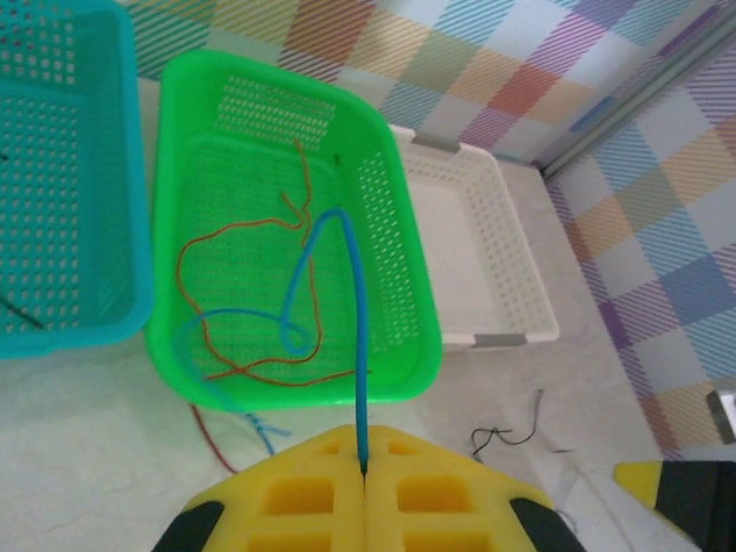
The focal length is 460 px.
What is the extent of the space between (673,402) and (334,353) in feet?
1.987

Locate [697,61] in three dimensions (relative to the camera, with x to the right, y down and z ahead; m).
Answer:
(0.516, -0.337, 0.719)

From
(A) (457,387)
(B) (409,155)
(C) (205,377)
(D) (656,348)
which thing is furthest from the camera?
(D) (656,348)

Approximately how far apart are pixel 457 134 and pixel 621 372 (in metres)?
0.478

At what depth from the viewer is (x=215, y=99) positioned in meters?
0.507

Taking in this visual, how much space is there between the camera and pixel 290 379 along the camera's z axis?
1.481 feet

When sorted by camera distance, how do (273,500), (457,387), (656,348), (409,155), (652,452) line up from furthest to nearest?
(656,348) → (652,452) → (409,155) → (457,387) → (273,500)

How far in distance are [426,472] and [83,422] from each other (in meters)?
0.380

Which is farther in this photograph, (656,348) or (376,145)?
(656,348)

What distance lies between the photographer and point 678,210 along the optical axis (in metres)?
0.749

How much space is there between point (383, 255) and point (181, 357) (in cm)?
23.5

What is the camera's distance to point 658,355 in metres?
0.766

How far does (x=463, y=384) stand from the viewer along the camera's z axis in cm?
56.2

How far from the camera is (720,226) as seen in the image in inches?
27.53

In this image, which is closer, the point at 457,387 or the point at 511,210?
the point at 457,387

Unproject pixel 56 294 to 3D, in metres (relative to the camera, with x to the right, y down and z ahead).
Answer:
(-0.268, 0.016, 0.385)

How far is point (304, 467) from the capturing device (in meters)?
0.072

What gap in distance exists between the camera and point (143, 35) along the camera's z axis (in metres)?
0.514

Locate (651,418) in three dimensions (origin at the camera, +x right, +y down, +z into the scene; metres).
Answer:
(0.480, 0.242, 0.771)

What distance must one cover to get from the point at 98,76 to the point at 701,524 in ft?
2.120

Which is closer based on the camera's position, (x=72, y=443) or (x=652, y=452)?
(x=72, y=443)

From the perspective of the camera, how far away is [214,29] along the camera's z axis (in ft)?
1.733

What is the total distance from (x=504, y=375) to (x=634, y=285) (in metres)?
0.374
